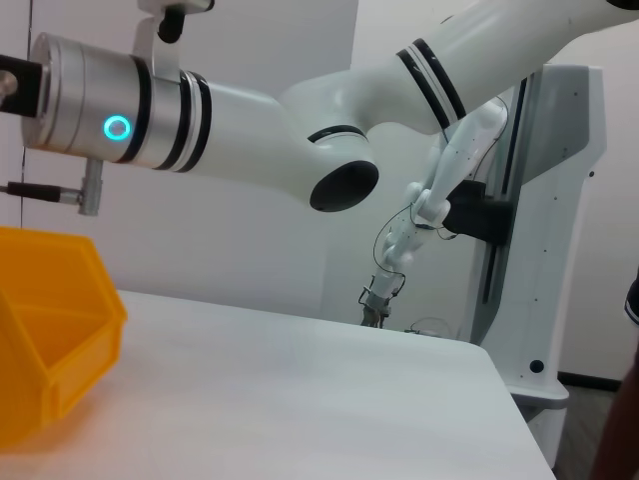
Along the viewing direction, how far away is the spot at (234,197)?
(A) 453 millimeters
(B) 784 millimeters
(C) 262 millimeters
-> (B)
Is the spot at (241,301) at less than 1000 millimeters from the camera?
(A) Yes
(B) No
-> (A)
I want the one farther from the camera, the spot at (546,344) or the spot at (255,59).
(A) the spot at (255,59)
(B) the spot at (546,344)
-> (B)
How far is the spot at (619,110) from me, looking through this camera?
(A) 2667 millimeters
(B) 1500 millimeters
(C) 475 millimeters
(D) 844 millimeters
-> (A)
Give an estimate of the distance between the spot at (619,110) and the spot at (509,336).
(A) 2378 millimeters
(B) 4398 millimeters
(C) 1286 millimeters
-> (C)
Find which of the spot at (197,188) and the spot at (509,336) lies farther from the camera.
(A) the spot at (197,188)
(B) the spot at (509,336)
-> (B)
